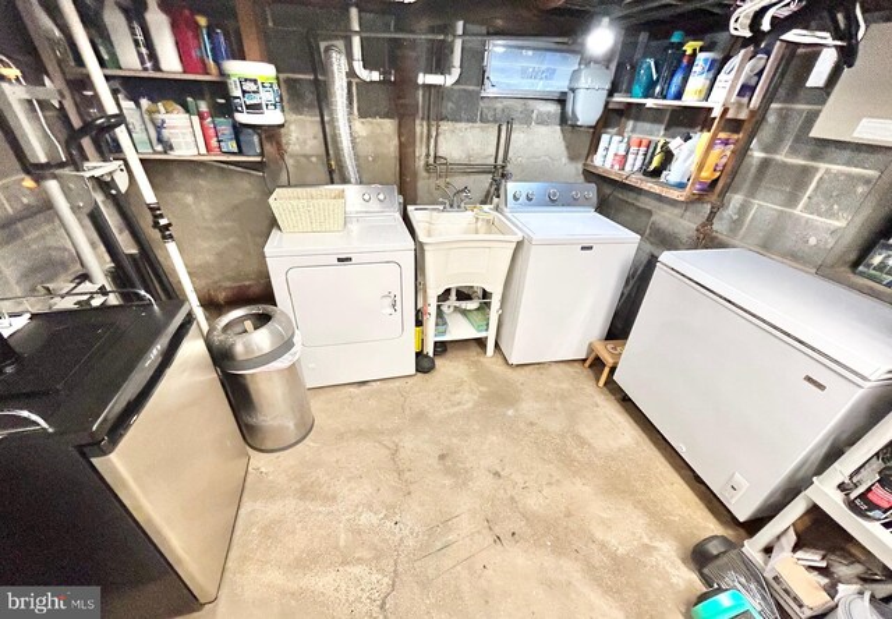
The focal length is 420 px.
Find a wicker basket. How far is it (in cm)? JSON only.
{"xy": [308, 208], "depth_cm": 201.8}
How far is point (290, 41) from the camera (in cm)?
211.2
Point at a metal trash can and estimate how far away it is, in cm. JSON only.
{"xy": [262, 375], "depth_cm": 175.7}
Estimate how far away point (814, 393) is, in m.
1.393
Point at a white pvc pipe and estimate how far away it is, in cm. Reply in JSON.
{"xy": [74, 232], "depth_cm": 166.0}
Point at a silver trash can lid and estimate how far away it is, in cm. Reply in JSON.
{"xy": [251, 338], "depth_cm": 169.9}
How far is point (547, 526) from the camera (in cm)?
174.9
